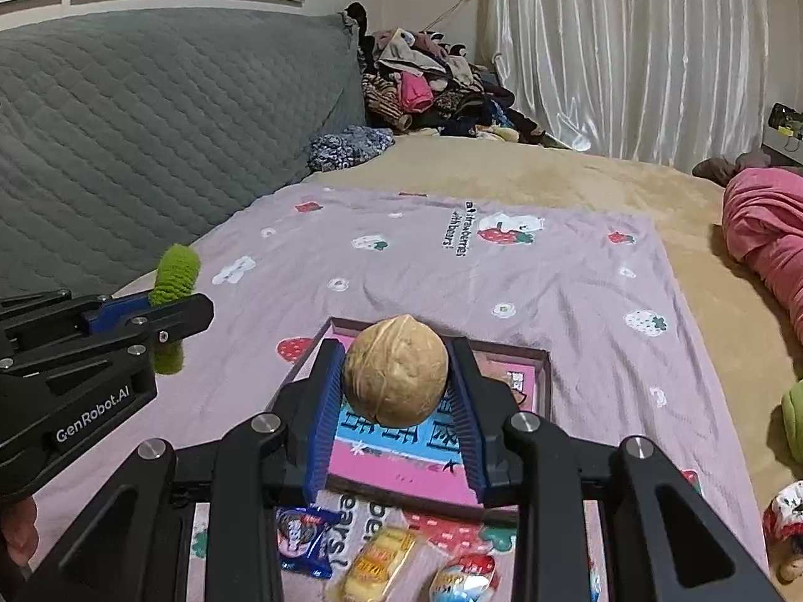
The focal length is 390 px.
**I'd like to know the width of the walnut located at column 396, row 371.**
0.030 m

